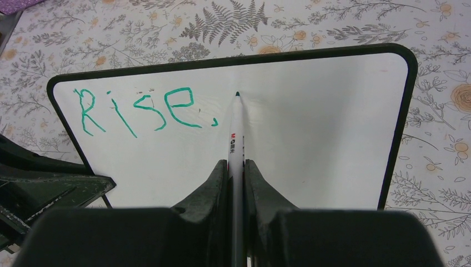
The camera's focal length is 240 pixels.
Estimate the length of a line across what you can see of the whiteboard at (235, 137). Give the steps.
True size ≈ 29.7 cm
Edges: (78, 148), (402, 126)
Size in pixels = sqrt((402 - 78)^2 + (148 - 126)^2) = 325 px
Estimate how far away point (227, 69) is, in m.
0.18
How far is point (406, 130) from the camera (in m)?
0.30
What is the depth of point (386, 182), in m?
0.21
